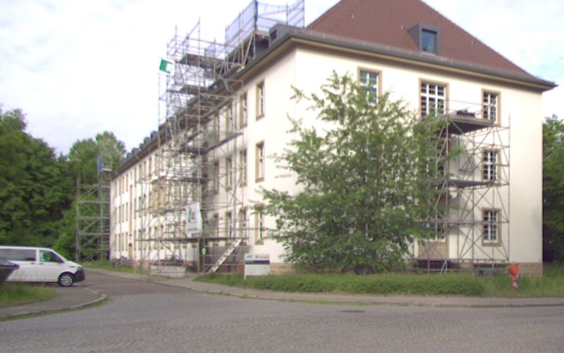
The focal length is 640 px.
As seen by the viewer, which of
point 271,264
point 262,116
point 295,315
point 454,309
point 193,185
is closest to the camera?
point 295,315

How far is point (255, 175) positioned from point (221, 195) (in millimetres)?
7002

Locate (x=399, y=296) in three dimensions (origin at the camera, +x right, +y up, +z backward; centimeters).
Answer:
(415, -412, -2211)

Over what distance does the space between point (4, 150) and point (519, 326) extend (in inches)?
2234

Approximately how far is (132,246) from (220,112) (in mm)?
36129

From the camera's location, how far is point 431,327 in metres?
12.5

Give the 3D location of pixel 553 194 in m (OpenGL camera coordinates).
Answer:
(21.92, -1.30, -49.21)

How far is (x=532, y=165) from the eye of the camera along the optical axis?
38.2m

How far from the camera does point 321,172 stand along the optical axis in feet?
89.4

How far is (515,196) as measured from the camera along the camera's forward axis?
37.4 metres

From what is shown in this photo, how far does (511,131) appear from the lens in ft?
124

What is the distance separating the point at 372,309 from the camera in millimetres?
17524

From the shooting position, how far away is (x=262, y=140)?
3682 cm

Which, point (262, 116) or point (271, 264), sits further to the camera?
point (262, 116)

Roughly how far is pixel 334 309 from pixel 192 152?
30.3 meters

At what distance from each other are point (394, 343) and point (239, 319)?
484 cm

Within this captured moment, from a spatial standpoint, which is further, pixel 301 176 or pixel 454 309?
pixel 301 176

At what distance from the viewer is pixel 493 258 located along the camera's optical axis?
3222 cm

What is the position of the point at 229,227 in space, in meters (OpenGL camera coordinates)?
(-3.30, -3.32, -42.92)

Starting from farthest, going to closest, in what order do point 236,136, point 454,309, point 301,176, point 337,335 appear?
1. point 236,136
2. point 301,176
3. point 454,309
4. point 337,335

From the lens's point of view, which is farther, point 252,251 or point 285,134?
point 252,251

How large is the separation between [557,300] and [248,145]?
23.0 metres

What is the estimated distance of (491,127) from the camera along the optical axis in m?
37.2
